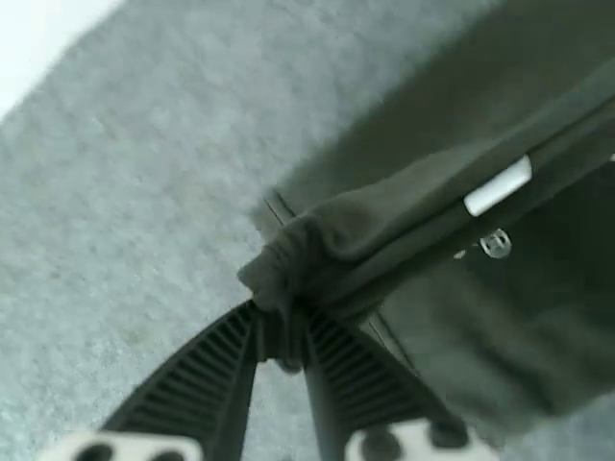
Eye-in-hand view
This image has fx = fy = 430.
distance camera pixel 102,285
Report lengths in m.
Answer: The depth is 0.281 meters.
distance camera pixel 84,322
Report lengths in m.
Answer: The depth is 0.286 meters.
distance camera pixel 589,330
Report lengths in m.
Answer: The depth is 0.182 meters.
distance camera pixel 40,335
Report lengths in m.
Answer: The depth is 0.299 meters.
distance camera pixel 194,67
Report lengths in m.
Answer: The depth is 0.259 meters.
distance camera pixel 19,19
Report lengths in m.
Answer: The depth is 0.282 meters.
